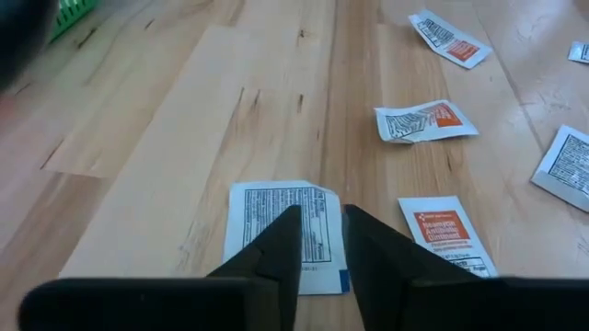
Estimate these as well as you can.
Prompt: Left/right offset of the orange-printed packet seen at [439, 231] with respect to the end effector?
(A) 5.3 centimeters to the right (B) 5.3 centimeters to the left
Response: A

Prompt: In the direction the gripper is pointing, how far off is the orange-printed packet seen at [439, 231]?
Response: 1.8 centimeters

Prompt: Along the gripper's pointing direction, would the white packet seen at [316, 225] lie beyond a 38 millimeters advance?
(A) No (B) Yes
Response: A

